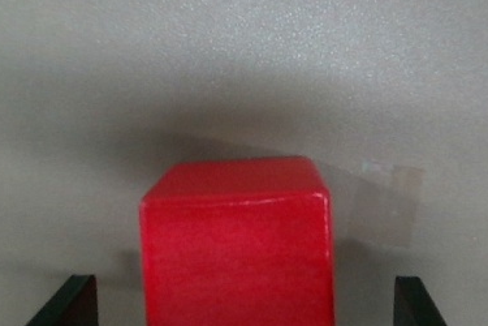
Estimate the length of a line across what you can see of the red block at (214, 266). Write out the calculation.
Physical span ≈ 4.7 cm
Endpoints: (144, 271), (331, 260)
Apparent span = √((331 - 144)² + (271 - 260)²) = 187 px
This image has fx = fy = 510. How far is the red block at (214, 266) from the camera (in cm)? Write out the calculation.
Distance from the camera = focal length × physical span / apparent span = 510 × 4.7 / 187 = 12.8 cm
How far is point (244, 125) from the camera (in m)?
0.17
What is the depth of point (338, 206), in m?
0.17
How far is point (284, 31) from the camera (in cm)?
16.6
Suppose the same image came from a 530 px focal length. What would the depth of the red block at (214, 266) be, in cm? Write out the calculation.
Distance from the camera = focal length × physical span / apparent span = 530 × 4.7 / 187 = 13.3 cm
